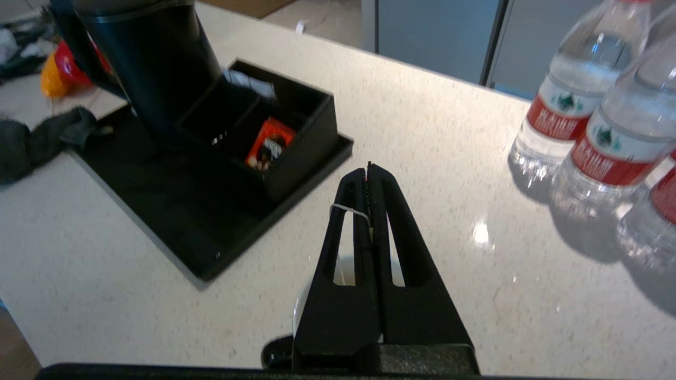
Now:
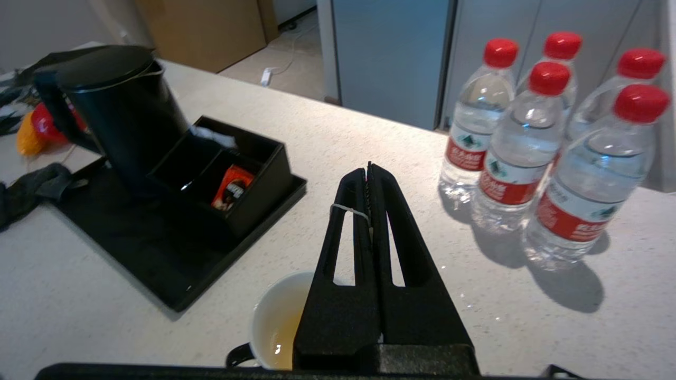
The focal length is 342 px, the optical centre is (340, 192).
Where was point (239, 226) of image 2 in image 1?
[276, 189]
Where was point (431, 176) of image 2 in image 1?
[499, 145]
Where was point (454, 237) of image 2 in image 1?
[528, 219]
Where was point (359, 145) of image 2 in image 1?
[412, 104]
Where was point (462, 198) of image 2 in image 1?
[539, 174]
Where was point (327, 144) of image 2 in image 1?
[376, 101]
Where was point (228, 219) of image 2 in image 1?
[265, 180]
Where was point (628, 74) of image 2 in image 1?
out of view
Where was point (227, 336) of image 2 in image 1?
[260, 314]
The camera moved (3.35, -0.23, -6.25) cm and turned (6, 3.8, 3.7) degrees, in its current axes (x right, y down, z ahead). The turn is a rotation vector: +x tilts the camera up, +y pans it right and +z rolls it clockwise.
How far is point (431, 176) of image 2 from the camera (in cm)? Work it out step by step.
Match in image 1: (499, 145)
Lens distortion: small
Corrected for the turn = (499, 145) rotated by (-6, -3.8, -3.7) degrees = (469, 173)
Parallax in x = 469 − 431 = 38 px
Pixels from centre = 469 − 340 = 129 px
Depth = (focal length × move right − pixels from centre × move ahead) / parallax = (342 × 3.35 − 129 × (-6.25)) / 38 = (1145.7 − (-806.25)) / 38 = 1951.95 / 38 = 51.4 cm
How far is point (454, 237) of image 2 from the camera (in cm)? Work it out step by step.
Match in image 1: (528, 219)
Lens distortion: small
Corrected for the turn = (528, 219) rotated by (-6, -3.8, -3.7) degrees = (504, 243)
Parallax in x = 504 − 454 = 50 px
Pixels from centre = 504 − 340 = 164 px
Depth = (focal length × move right − pixels from centre × move ahead) / parallax = (342 × 3.35 − 164 × (-6.25)) / 50 = (1145.7 − (-1025)) / 50 = 2170.7 / 50 = 43.4 cm
